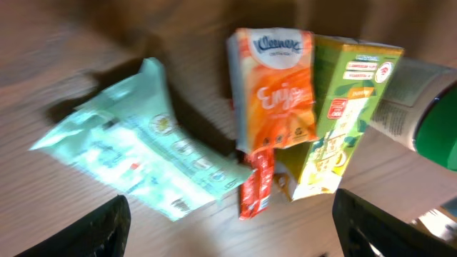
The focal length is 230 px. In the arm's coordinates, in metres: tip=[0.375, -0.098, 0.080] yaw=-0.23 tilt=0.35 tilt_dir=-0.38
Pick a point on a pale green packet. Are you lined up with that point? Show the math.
Pale green packet: pixel (119, 139)
Where the gripper would land: (194, 143)
Gap right in the image ≈ -0.042 m
Gap up in the image ≈ 0.005 m
Image right, in the arm's axes = (cos(yaw), sin(yaw)) = (cos(-0.23), sin(-0.23)) = (0.974, -0.228)
Image up, in the arm's axes = (-sin(yaw), cos(yaw)) = (0.228, 0.974)
Move = gap right × image right + gap up × image up = -0.042 × (0.974, -0.228) + 0.005 × (0.228, 0.974) = (-0.040, 0.014) m
New position = tip + move = (0.375, -0.098) + (-0.040, 0.014) = (0.335, -0.084) m
Distance to move = √((-0.040)² + 0.014²) = 0.042 m
Lined up (within 0.02 m)? 0.042 ≥ 0.02, so no
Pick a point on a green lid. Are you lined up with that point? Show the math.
Green lid: pixel (437, 133)
Where the gripper would land: (194, 143)
Gap right in the image ≈ 0.155 m
Gap up in the image ≈ 0.001 m
Image right, in the arm's axes = (cos(yaw), sin(yaw)) = (cos(-0.23), sin(-0.23)) = (0.974, -0.228)
Image up, in the arm's axes = (-sin(yaw), cos(yaw)) = (0.228, 0.974)
Move = gap right × image right + gap up × image up = 0.155 × (0.974, -0.228) + 0.001 × (0.228, 0.974) = (0.151, -0.034) m
New position = tip + move = (0.375, -0.098) + (0.151, -0.034) = (0.526, -0.132) m
Distance to move = √(0.151² + (-0.034)²) = 0.155 m
Lined up (within 0.02 m)? 0.155 ≥ 0.02, so no
